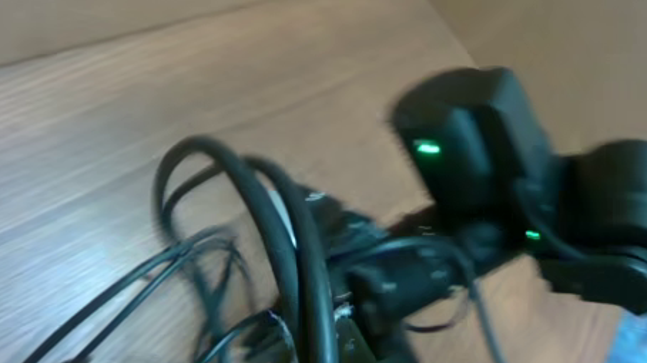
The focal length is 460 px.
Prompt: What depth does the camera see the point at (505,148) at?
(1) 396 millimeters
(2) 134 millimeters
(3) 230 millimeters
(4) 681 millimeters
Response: 3

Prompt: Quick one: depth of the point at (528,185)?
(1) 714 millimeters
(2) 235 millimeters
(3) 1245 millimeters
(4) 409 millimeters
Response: 2

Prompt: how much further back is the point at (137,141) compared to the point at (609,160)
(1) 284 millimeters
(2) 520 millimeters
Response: 1

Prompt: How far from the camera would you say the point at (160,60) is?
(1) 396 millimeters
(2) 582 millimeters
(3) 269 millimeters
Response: 2

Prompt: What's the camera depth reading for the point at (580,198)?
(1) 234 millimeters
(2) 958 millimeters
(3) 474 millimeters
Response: 1

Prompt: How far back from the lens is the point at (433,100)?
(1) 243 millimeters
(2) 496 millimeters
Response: 1

